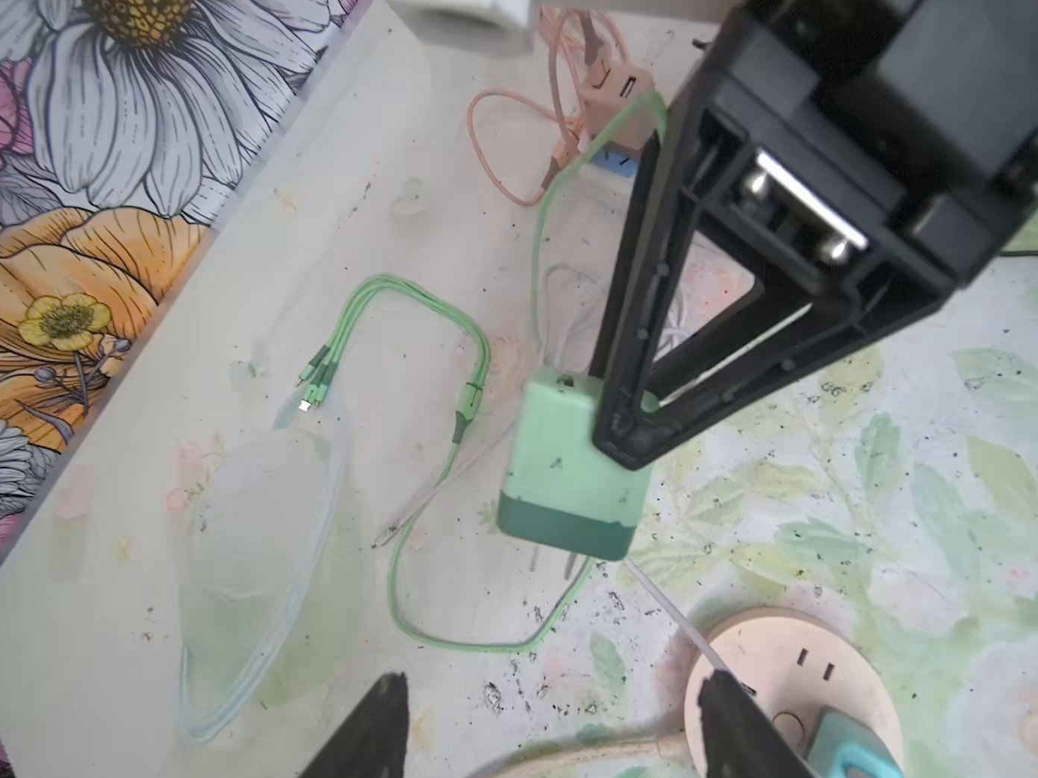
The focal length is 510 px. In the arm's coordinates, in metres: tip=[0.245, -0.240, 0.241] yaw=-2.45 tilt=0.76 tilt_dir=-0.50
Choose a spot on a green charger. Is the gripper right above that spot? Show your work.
Green charger: pixel (571, 498)
Going straight down, the gripper lands at: (674, 594)
Error right in the picture ≈ -0.008 m
Error up in the picture ≈ 0.040 m
Picture right, in the arm's axes = (cos(yaw), sin(yaw)) = (cos(-2.45), sin(-2.45)) = (-0.770, -0.638)
Picture up, in the arm's axes = (-sin(yaw), cos(yaw)) = (0.638, -0.770)
Move = error right × picture right + error up × picture up = -0.008 × (-0.770, -0.638) + 0.040 × (0.638, -0.770) = (0.032, -0.026) m
Target = tip + move = (0.245, -0.240) + (0.032, -0.026) = (0.277, -0.266) m
Length of the move = √(0.032² + (-0.026)²) = 0.041 m
Lined up (within 0.02 m)? 0.041 ≥ 0.02, so no
